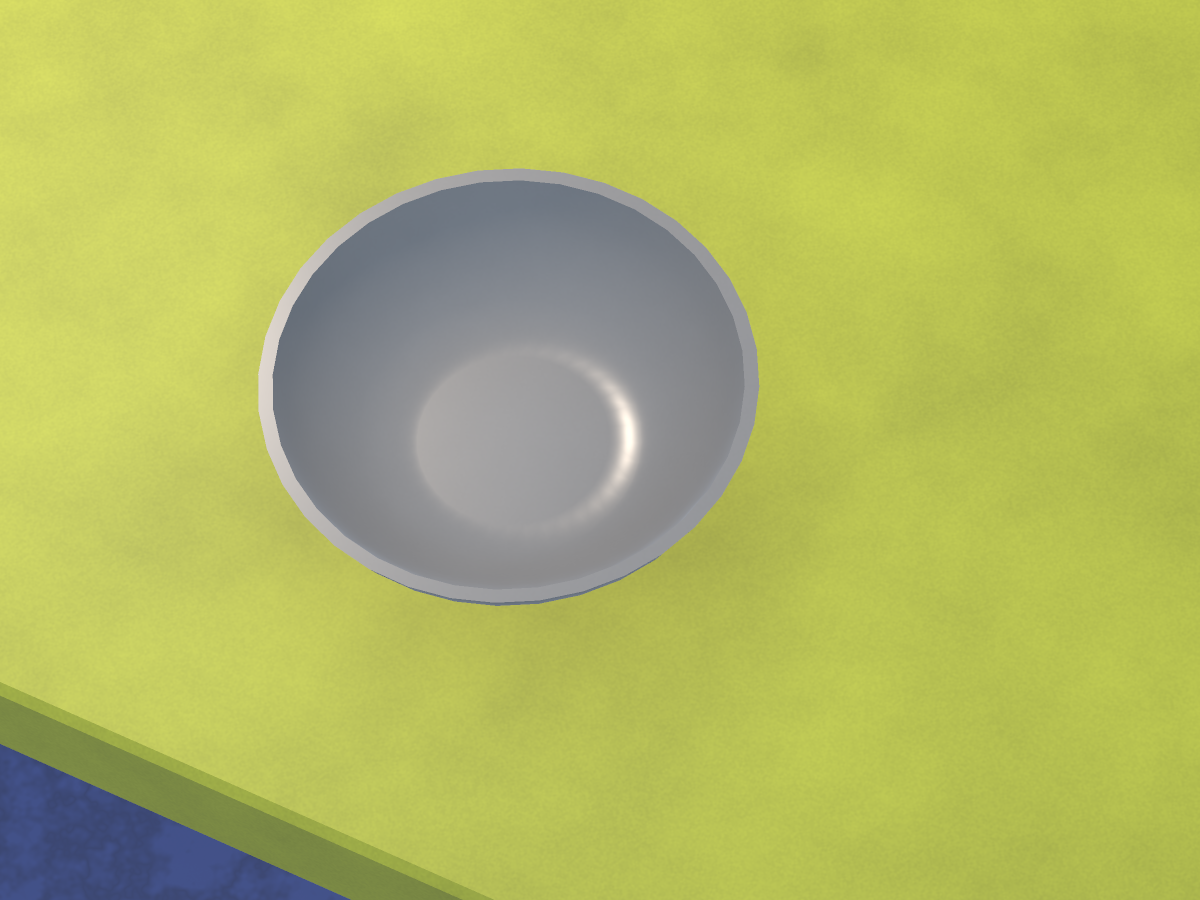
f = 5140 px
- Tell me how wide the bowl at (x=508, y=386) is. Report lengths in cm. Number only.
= 10
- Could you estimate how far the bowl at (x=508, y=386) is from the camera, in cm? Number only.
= 109
